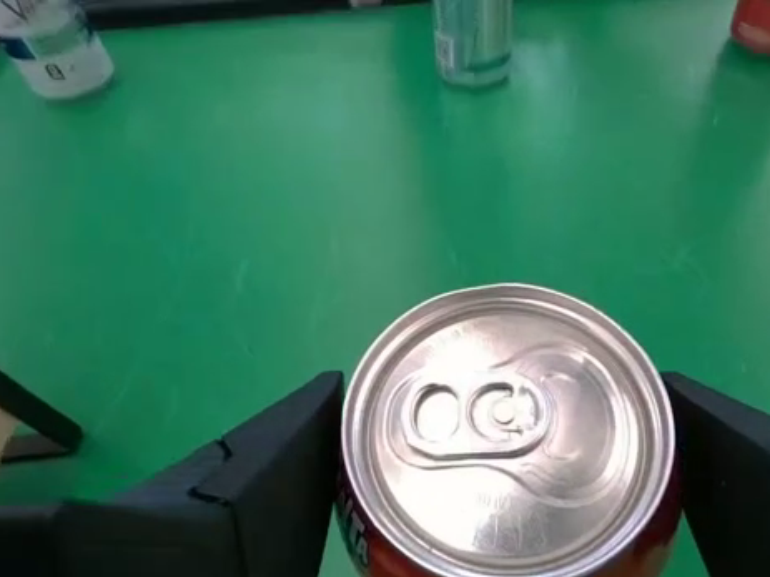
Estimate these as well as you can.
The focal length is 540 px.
Robot, how far forward along the gripper's pointing direction is the silver can at (471, 34) from your fingertips?
Options: 299 millimeters | 141 millimeters
299 millimeters
In this image, is the red can at (508, 498) less than 10 millimeters from the tips of the fingers?
Options: Yes | No
No
